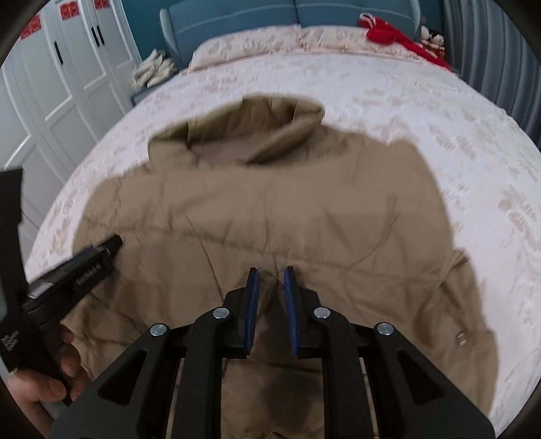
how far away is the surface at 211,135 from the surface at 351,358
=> 12.3 inches
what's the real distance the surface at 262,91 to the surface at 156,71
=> 53.8 inches
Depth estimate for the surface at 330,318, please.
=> 2.8 inches
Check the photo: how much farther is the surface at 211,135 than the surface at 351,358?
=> 9.3 inches
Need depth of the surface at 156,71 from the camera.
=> 44.3 inches
